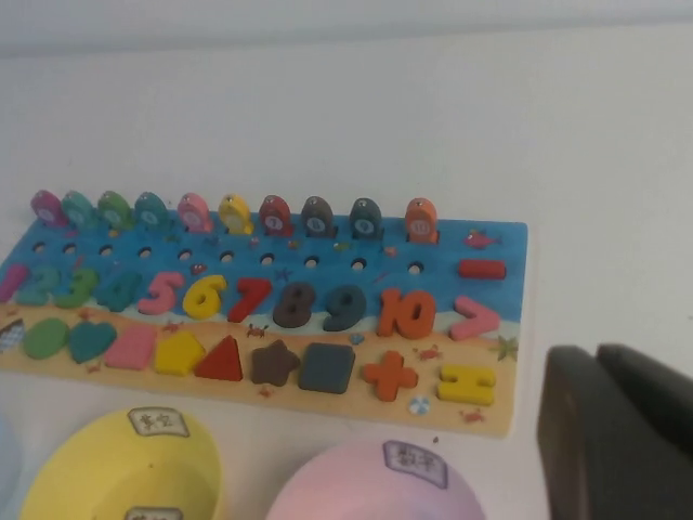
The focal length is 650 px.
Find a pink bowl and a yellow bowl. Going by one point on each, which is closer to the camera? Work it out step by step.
Pink bowl: at (379, 493), depth ≈ 38.4 cm
Yellow bowl: at (120, 467), depth ≈ 42.3 cm
Compare the depths: 38.4 < 42.3
Closer to the camera: pink bowl
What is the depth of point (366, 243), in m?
0.512
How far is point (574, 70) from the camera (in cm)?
61.3
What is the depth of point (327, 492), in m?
0.372
